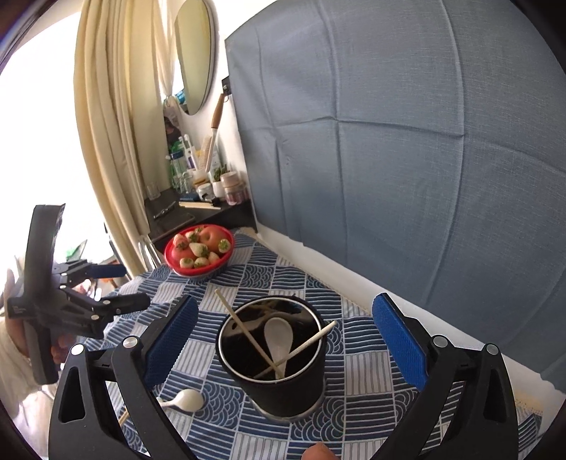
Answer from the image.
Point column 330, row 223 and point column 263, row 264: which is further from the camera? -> Point column 263, row 264
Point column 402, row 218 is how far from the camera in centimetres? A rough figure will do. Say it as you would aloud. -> Thirty centimetres
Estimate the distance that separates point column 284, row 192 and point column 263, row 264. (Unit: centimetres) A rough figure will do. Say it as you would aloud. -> Nineteen centimetres
